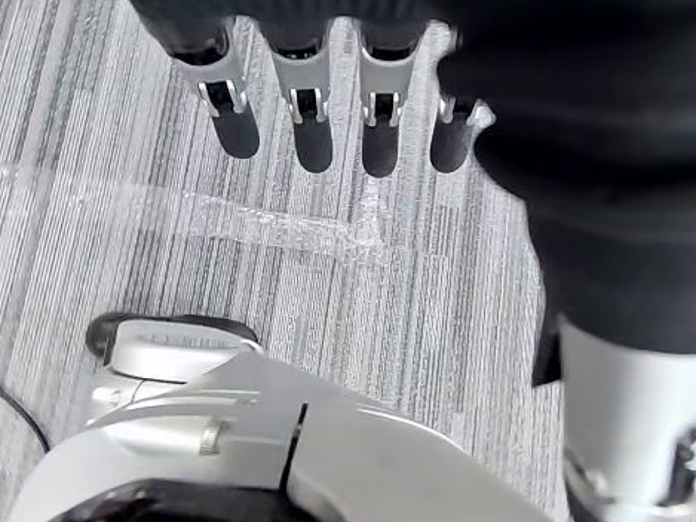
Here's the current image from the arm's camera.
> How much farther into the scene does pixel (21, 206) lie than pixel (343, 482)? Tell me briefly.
42.6 centimeters.
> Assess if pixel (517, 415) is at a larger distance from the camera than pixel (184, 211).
yes
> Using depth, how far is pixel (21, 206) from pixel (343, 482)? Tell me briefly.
That's roughly 57.6 centimeters.
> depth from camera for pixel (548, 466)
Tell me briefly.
About 66.2 centimeters from the camera.
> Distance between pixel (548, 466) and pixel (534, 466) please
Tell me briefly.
approx 2.3 centimeters
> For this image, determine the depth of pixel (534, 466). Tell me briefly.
The camera is 65.6 centimeters from pixel (534, 466).
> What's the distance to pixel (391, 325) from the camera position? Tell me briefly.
61.5 centimeters.
